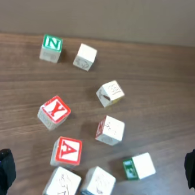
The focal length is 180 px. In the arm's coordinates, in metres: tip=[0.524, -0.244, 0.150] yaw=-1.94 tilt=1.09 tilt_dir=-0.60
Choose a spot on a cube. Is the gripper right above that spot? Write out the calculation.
Cube: at (67, 151)
Where the gripper would land: (52, 186)
Offset right in the picture: about 0.011 m
Offset up in the picture: about 0.038 m
Picture right, in the arm's axes = (cos(yaw), sin(yaw)) = (cos(-1.94), sin(-1.94)) = (-0.361, -0.933)
Picture up, in the arm's axes = (-sin(yaw), cos(yaw)) = (0.933, -0.361)
Move = offset right * picture right + offset up * picture up = 0.011 * (-0.361, -0.933) + 0.038 * (0.933, -0.361) = (0.031, -0.024) m
New position = tip + move = (0.524, -0.244) + (0.031, -0.024) = (0.555, -0.268) m
Length of the move = sqrt(0.031^2 + (-0.024)^2) = 0.039 m
Lined up (within 0.02 m)? 0.039 >= 0.02, so no
